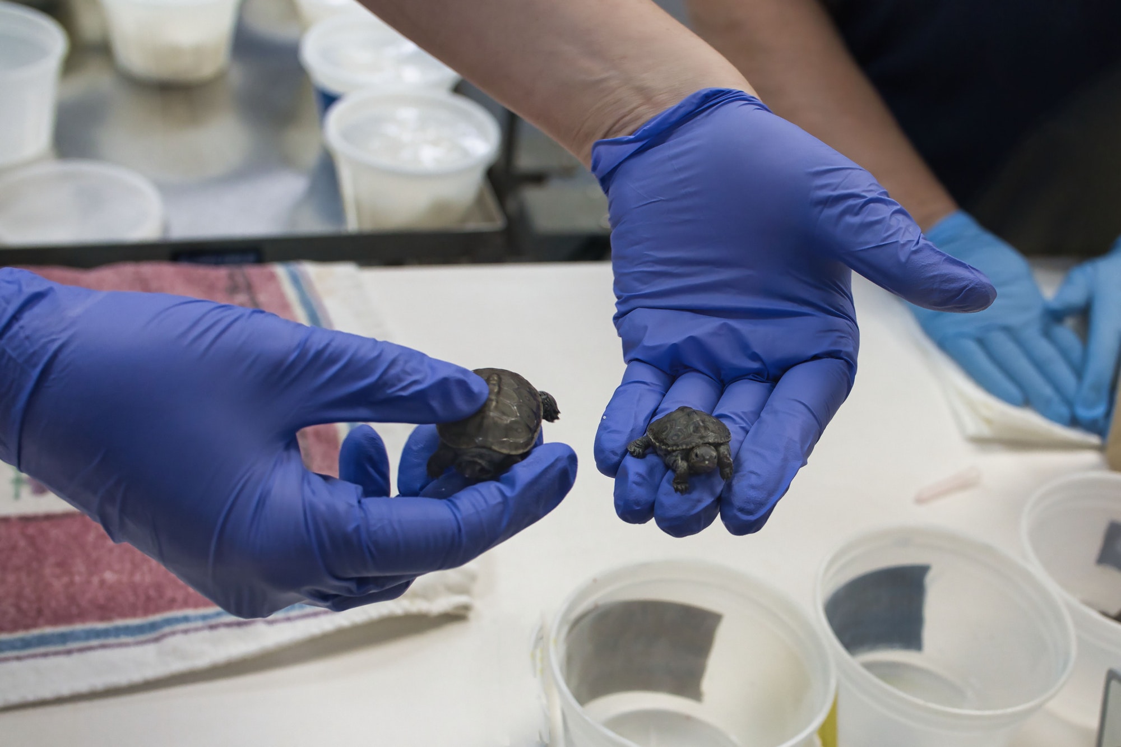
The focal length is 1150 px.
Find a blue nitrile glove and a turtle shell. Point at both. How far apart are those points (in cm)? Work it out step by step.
Blue nitrile glove: at (743, 295), depth ≈ 46.3 cm
Turtle shell: at (499, 416), depth ≈ 42.1 cm
Offset in the image plane ≈ 10.7 cm
Depth offset = 46.3 − 42.1 = 4.2 cm
Straight-line distance = √(offset in the image plane² + depth offset²) = √(10.7² + 4.2²) = 11.5 cm
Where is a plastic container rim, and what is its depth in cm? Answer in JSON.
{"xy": [704, 574], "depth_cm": 47.2}
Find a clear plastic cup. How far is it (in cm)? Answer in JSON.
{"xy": [410, 157], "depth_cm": 79.0}
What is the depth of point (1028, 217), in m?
0.761
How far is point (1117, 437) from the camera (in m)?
0.614
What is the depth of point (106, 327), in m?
0.376
